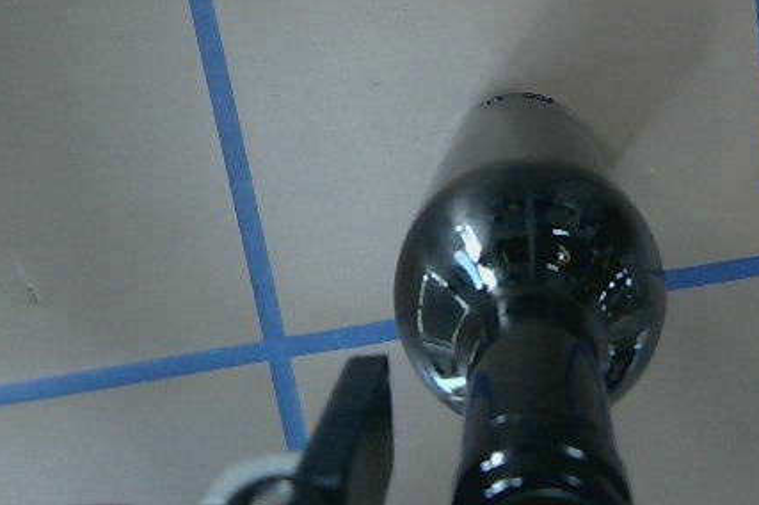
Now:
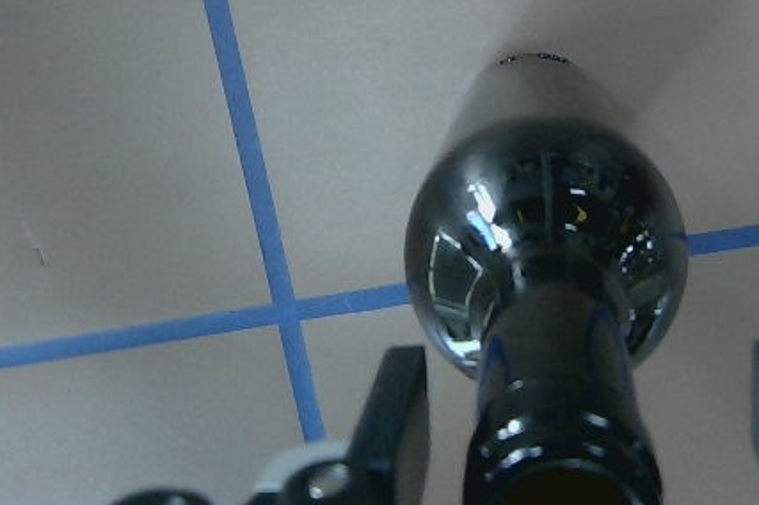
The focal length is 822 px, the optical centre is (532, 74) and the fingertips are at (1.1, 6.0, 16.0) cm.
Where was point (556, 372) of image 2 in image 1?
[538, 407]
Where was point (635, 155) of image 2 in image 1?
[616, 196]
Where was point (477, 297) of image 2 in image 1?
[463, 335]
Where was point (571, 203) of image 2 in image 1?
[554, 243]
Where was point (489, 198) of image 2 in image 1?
[476, 238]
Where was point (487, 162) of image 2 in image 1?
[474, 204]
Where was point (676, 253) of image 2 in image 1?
[654, 289]
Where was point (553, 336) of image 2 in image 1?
[535, 372]
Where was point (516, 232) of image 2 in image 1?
[501, 271]
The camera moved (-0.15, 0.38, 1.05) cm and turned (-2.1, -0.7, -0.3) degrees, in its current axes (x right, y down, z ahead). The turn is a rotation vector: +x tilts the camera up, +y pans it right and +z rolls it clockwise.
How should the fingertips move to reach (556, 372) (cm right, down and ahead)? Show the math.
In image 1: (538, 407)
Lens distortion: small
With the camera's turn undone = (538, 407) rotated by (2.1, 0.7, 0.3) degrees = (546, 373)
Disparity in x = 546 - 556 = -10 px
Pixels from centre = 546 - 532 = 14 px
Depth = (focal length · move right - pixels from centre · move ahead) / disparity = (822 · (-0.15) - 14 · 1.05) / (-10) = (-123.3 - 14.7) / (-10) = -138 / (-10) = 13.8 cm
Right of the camera = (x - centre x) · depth / focal length = (556 - 532) · 13.8 / 822 = 0.4 cm
Down from the camera = (y - centre y) · depth / focal length = (372 - 74) · 13.8 / 822 = 5.0 cm
Offset = (right, down, depth) - fingertips = (0.4, 5.0, 13.8) - (1.1, 6.0, 16.0) = (-0.7, -1.0, -2.2) cm
Would closing now pinch that exact spot? maybe
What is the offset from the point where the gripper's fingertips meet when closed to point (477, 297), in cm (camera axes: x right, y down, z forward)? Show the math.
In image 1: (463, 335)
Lens distortion: small
With the camera's turn undone = (463, 335) rotated by (2.1, 0.7, 0.3) degrees = (473, 302)
Disparity in y = 302 - 297 = 5 px, too small to triangulate
Estimated depth ≈ 18.9 cm
Right of the camera = (x - centre x) · depth / focal length = (477 - 532) · 18.9 / 822 = -1.3 cm
Down from the camera = (y - centre y) · depth / focal length = (297 - 74) · 18.9 / 822 = 5.1 cm
Offset = (right, down, depth) - fingertips = (-1.3, 5.1, 18.9) - (1.1, 6.0, 16.0) = (-2.4, -0.9, 2.9) cm
Would closing now pinch that exact spot? no
